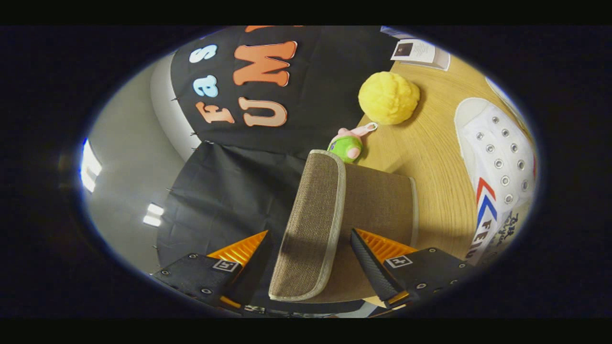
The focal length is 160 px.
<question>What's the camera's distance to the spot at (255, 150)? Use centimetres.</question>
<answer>112.7 centimetres</answer>
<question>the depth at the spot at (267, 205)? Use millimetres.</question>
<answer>1017 millimetres</answer>
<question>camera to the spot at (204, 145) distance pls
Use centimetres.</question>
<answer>111.5 centimetres</answer>
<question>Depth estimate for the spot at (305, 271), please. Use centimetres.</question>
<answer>11.5 centimetres</answer>
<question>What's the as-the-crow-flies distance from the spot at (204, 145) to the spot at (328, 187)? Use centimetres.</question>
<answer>138.6 centimetres</answer>
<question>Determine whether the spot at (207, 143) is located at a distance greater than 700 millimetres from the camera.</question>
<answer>yep</answer>
